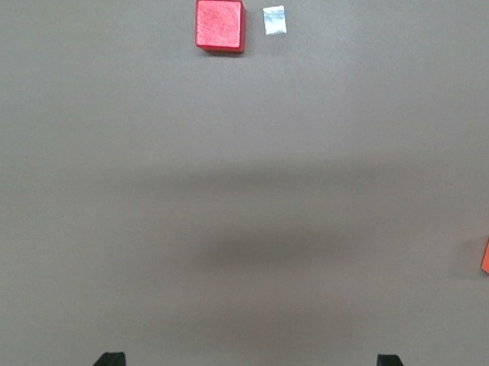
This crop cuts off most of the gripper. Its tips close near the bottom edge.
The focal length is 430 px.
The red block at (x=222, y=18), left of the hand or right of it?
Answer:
Easy: left.
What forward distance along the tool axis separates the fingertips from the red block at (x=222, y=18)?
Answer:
30 centimetres forward.
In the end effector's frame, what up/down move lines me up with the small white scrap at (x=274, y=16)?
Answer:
The gripper should go 25 centimetres up.
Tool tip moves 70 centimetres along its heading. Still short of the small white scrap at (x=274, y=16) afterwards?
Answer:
No
